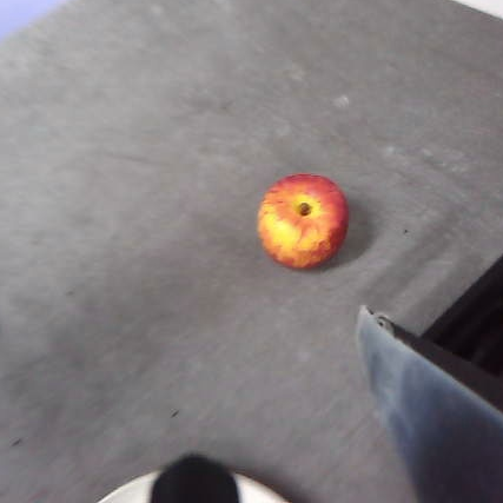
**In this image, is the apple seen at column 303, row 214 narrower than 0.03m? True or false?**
false

